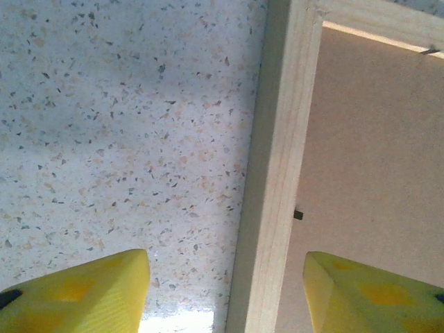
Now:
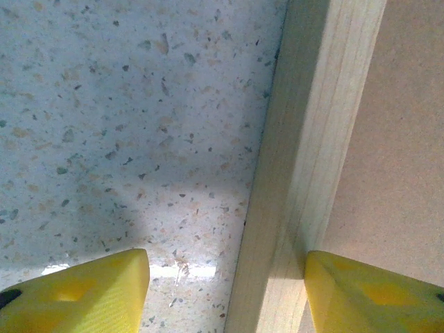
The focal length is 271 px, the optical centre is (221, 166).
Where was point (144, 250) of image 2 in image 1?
on the gripper
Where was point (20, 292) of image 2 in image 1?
on the gripper
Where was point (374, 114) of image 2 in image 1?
[293, 295]
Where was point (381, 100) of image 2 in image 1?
[296, 286]
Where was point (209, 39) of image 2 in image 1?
[183, 275]
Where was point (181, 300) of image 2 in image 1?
out of view
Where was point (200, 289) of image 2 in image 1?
out of view
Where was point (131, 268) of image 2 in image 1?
on the gripper
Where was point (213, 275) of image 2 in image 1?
out of view
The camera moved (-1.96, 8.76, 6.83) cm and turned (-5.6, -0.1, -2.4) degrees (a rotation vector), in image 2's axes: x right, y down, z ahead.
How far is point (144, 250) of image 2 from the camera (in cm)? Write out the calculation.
In image 1: it moves with the camera, so can't triangulate
Depth ≈ 9.0 cm
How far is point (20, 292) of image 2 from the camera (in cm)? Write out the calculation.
In image 1: it moves with the camera, so can't triangulate
Depth ≈ 6.3 cm
